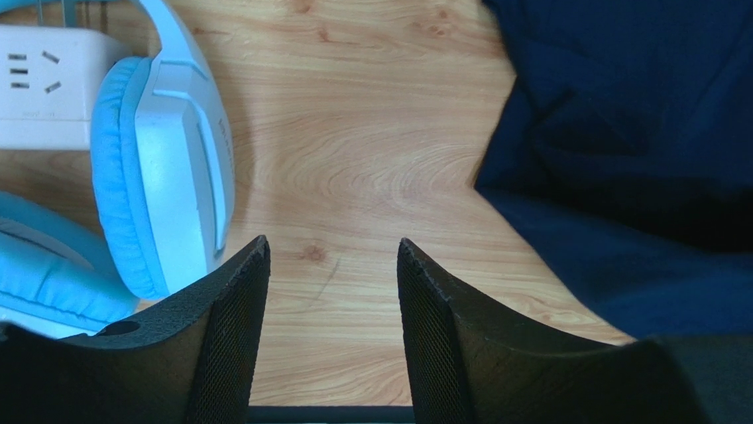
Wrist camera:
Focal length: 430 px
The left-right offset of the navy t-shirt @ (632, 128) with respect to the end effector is 21 cm right.
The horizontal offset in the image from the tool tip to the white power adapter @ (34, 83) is 14 cm left.
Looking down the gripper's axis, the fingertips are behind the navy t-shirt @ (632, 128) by 15 cm.
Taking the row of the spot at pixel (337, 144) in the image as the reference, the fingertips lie below it.
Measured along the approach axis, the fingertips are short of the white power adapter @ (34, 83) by 8 cm.
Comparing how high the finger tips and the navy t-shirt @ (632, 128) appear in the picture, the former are lower.
